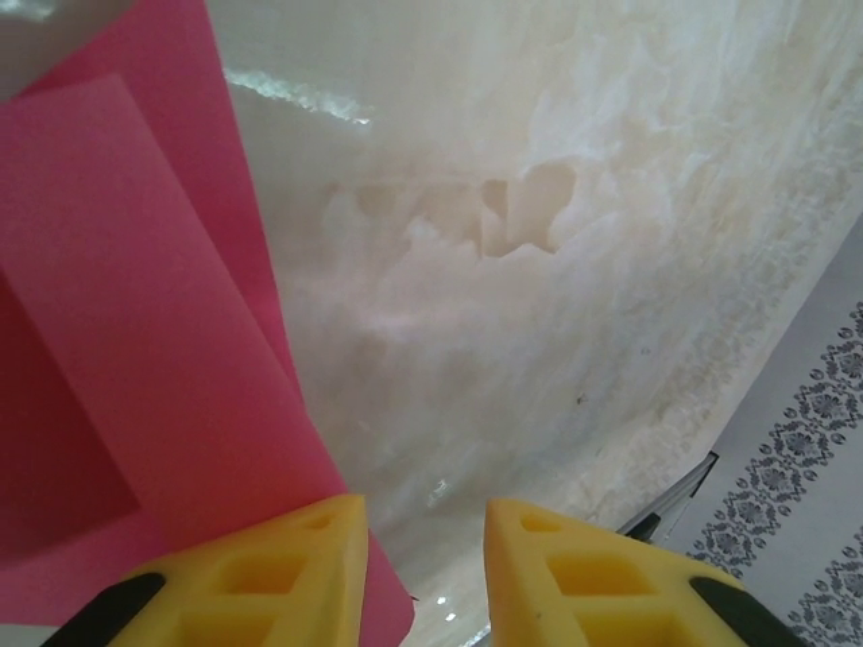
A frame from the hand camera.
The pink paper located at (115, 270) sideways from the fingers: how far, in cm?
Answer: 3.7 to the left
Report the pink paper located at (115, 270)'s offset above or below the gripper's aim line in the tool frame. Give it in cm.
Answer: 5.1 up
